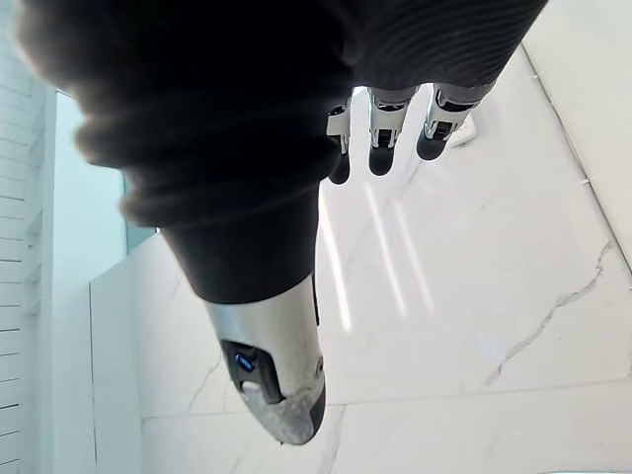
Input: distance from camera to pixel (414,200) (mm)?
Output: About 774mm.
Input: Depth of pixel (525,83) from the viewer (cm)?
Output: About 65.6cm.
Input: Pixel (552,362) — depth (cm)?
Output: About 58.7cm.
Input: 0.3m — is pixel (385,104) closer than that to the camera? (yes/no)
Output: Yes.
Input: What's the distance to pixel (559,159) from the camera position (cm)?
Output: About 60.9cm.
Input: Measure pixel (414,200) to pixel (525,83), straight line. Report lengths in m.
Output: About 0.341m.
